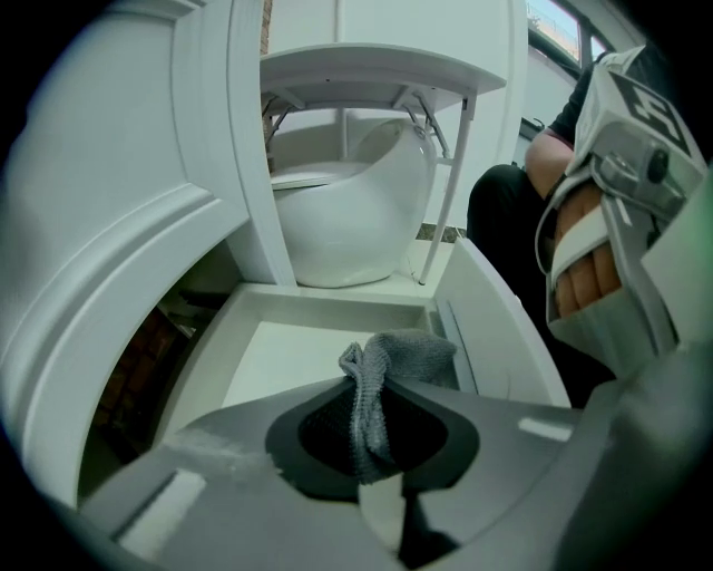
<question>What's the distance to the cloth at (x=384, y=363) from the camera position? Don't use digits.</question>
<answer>One hundred six millimetres.</answer>
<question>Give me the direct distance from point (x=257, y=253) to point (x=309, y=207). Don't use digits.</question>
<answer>Three hundred seventeen millimetres.</answer>
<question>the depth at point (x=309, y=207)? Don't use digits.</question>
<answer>Four hundred thirty-one millimetres.</answer>
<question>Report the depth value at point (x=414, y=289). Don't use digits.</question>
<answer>Seven hundred twenty-seven millimetres.</answer>
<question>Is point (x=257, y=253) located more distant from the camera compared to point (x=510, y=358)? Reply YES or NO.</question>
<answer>YES.</answer>
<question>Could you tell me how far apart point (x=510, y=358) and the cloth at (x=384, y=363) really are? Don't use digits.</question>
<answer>Seventy-five millimetres.</answer>
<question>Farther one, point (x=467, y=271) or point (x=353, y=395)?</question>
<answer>Point (x=467, y=271).</answer>
